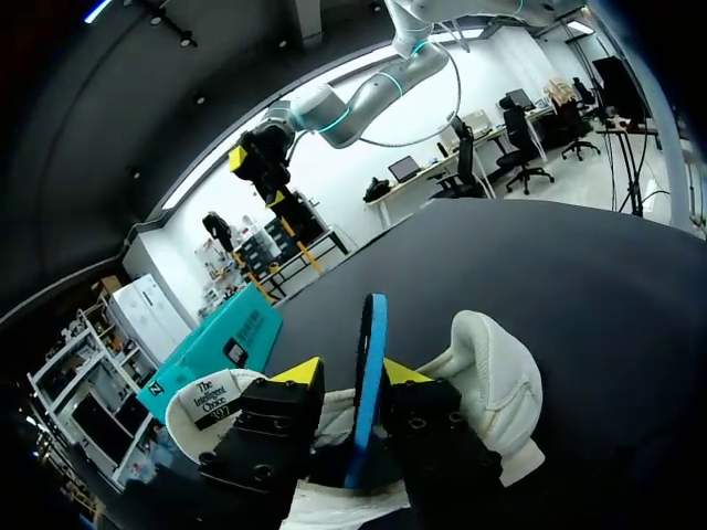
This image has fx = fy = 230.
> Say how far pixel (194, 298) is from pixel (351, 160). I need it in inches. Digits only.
121.3
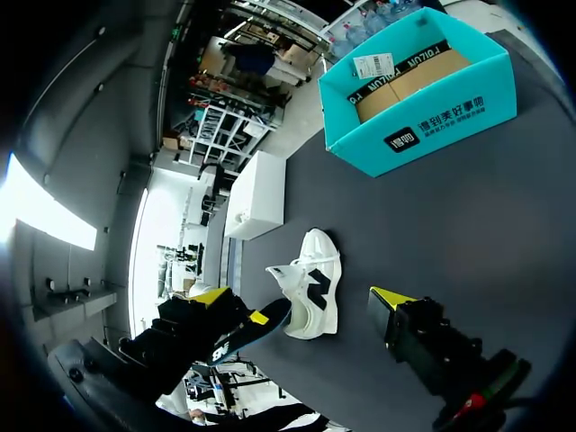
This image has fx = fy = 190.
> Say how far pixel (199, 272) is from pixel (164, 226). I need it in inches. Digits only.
54.6
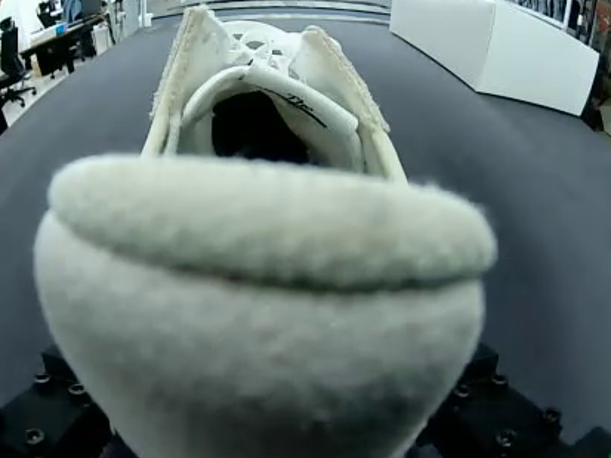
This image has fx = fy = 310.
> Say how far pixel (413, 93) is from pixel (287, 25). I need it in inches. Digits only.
16.8
